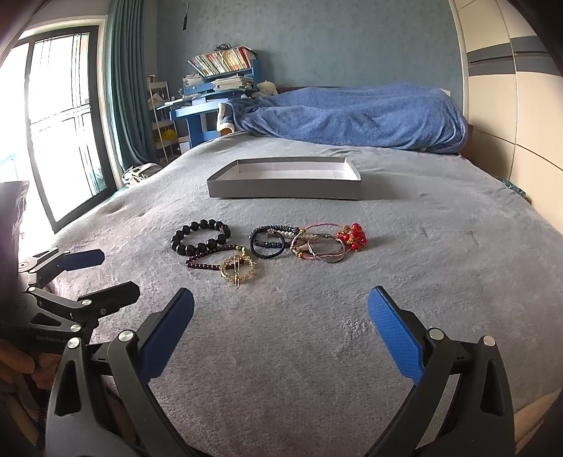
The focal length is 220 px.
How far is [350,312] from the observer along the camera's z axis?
172 mm

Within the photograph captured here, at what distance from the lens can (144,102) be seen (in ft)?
5.28

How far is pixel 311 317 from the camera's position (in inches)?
6.77

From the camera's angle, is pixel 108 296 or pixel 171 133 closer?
pixel 108 296

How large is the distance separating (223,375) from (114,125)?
7.336ft

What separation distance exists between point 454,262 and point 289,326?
0.21 meters

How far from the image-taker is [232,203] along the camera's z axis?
15.42 inches

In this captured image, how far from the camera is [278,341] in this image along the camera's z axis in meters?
0.15

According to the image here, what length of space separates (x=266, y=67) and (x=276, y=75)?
124 millimetres

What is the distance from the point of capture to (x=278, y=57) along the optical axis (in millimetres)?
1468

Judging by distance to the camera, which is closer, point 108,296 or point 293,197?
point 108,296

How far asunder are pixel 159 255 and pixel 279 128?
1.02 m

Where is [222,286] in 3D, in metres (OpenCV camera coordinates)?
(-0.057, 0.057, 0.210)

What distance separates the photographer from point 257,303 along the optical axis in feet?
0.62

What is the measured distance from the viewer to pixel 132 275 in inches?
8.92

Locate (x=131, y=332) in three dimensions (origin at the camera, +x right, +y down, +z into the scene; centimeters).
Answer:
(-5.8, 4.0, 6.3)

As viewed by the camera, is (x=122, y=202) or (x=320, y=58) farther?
(x=320, y=58)

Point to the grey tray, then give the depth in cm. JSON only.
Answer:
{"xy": [285, 188], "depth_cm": 38.1}

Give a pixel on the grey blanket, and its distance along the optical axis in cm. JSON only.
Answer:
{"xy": [440, 274], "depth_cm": 19.0}
